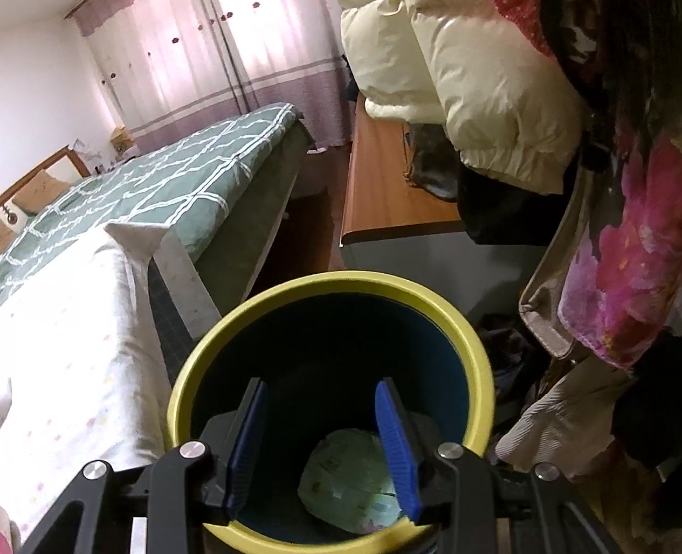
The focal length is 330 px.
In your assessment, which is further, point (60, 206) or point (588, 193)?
point (60, 206)

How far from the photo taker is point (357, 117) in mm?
1278

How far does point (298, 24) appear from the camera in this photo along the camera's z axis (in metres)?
2.118

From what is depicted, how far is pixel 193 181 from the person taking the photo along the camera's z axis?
107.5cm

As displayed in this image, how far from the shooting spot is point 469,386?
0.651ft

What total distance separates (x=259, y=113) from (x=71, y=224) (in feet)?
4.327

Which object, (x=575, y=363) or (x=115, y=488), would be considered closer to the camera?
(x=115, y=488)

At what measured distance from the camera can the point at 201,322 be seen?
0.585 meters

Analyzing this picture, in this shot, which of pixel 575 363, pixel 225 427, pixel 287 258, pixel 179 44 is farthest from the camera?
pixel 179 44

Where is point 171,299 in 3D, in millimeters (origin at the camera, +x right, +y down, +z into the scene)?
(-295, 36, 524)

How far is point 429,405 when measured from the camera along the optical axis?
283mm

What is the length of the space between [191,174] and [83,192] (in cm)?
163.0

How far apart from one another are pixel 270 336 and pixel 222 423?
22.5 cm

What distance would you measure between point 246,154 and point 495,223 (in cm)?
111.4

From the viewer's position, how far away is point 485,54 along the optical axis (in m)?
0.155

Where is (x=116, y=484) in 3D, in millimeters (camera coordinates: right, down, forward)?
(-55, 50, 55)

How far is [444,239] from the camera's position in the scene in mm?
570

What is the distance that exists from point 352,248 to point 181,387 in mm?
417

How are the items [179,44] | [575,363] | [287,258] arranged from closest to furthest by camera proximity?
1. [575,363]
2. [287,258]
3. [179,44]

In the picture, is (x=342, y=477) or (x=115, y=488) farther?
(x=342, y=477)

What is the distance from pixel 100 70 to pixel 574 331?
4006 mm

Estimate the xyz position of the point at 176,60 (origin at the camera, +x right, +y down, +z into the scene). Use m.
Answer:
(-1.443, -2.033, 2.268)

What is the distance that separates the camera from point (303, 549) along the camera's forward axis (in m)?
0.129
